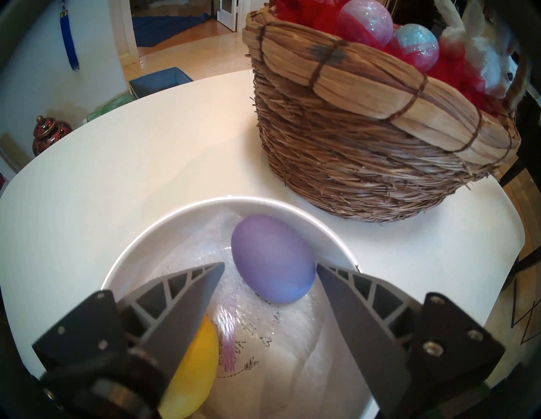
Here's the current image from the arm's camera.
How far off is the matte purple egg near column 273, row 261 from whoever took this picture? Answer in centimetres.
10.8 cm.
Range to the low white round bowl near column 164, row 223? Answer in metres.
0.108 m.
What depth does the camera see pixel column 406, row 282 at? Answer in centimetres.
16.2 cm.
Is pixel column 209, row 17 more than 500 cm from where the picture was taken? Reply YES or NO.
NO.
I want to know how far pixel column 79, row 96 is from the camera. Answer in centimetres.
83.5 cm.
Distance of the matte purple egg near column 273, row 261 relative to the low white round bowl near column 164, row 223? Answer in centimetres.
6.3 cm.
